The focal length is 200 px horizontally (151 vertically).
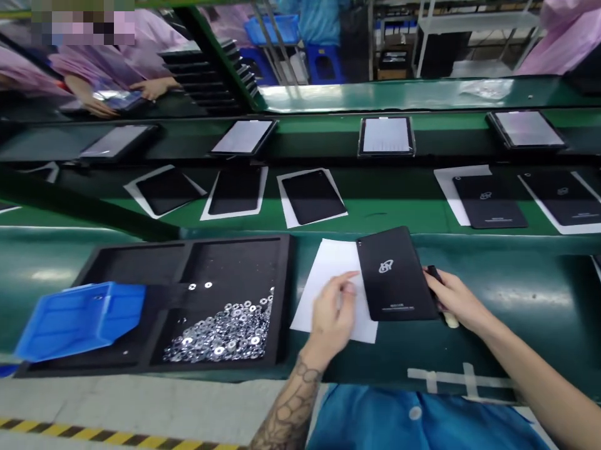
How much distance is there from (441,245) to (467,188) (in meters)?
0.231

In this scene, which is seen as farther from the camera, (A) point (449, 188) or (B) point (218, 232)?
(B) point (218, 232)

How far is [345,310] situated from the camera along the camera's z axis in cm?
28.4

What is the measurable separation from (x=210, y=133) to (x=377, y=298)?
0.865m

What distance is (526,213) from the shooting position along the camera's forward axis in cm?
32.3

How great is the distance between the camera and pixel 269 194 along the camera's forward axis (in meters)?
0.589

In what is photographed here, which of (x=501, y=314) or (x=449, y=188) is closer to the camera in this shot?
(x=501, y=314)

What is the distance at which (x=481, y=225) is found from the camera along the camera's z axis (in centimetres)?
34.8

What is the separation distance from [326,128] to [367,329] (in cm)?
73.6

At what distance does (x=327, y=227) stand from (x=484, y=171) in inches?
18.43

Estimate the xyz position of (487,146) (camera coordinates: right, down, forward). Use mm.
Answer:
(512, -296, 421)

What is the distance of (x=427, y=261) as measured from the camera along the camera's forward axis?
337mm

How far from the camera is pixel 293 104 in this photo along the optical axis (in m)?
1.938

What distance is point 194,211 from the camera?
25.24 inches

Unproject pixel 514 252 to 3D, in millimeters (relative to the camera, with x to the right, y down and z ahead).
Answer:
(413, 75, 282)

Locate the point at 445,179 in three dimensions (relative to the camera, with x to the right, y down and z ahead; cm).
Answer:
(37.7, -16.5, 43.5)

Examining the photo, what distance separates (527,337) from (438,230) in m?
0.292

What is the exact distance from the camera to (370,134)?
569 mm

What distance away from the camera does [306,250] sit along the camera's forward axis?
0.447 meters

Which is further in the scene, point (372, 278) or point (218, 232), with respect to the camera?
point (218, 232)

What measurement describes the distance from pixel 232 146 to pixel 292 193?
96.5 centimetres
